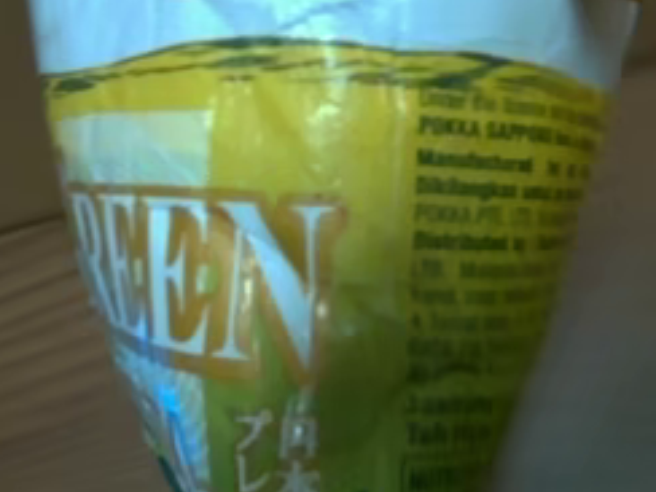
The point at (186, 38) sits 0.07m from the camera.
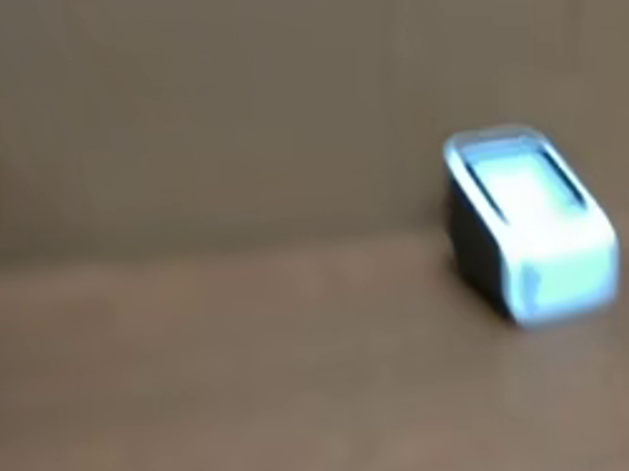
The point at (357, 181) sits 0.65m from the camera.
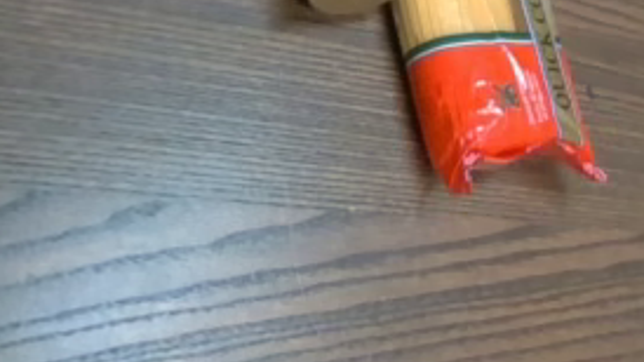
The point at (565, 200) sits 0.38m from the camera.
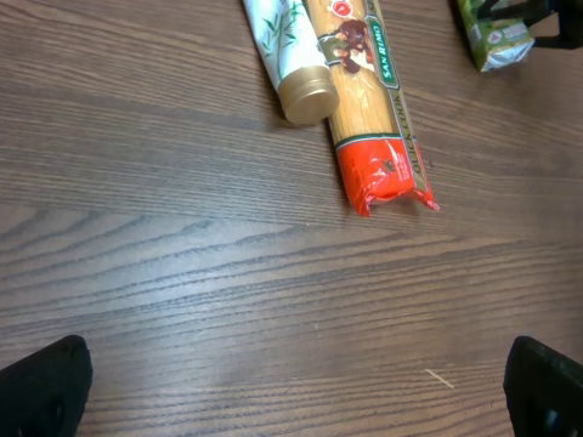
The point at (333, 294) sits 0.33m from the camera.
